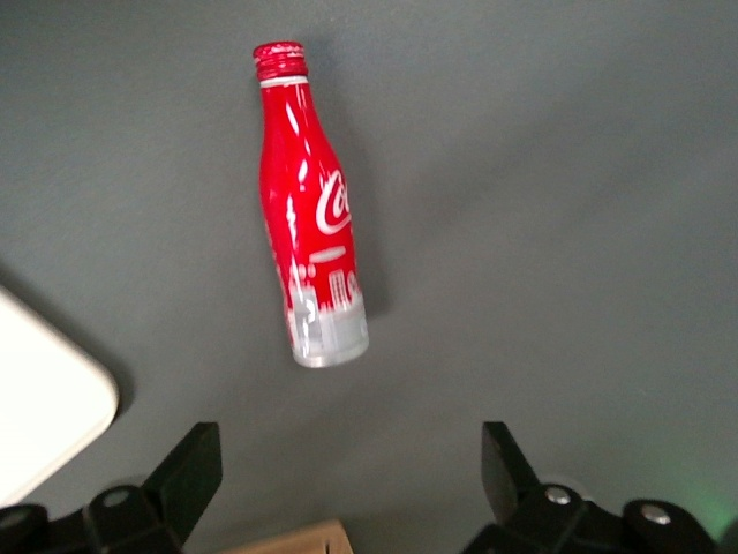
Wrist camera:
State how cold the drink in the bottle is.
I can't tell the drink's temperature from a photo.
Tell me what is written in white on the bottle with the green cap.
The cap is red, not green; "Co..." is visible.
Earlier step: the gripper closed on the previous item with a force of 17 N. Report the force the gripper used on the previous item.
17 N
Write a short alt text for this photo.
Red Coca-Cola bottle on a grey surface
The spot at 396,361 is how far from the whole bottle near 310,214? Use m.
0.146 m
